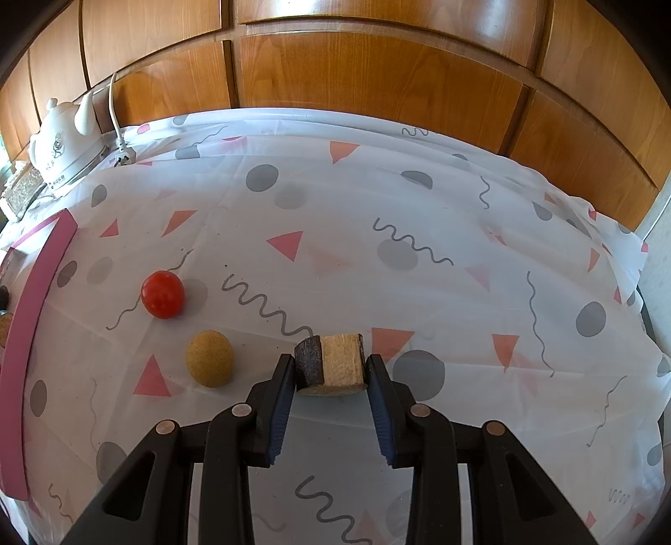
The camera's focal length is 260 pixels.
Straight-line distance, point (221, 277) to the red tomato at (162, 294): 0.04 m.
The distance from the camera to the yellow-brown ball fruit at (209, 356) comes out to 0.11 m.
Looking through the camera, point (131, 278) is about 0.15 m away.
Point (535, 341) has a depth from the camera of 0.14 m.
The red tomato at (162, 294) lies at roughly 0.13 m from the camera.
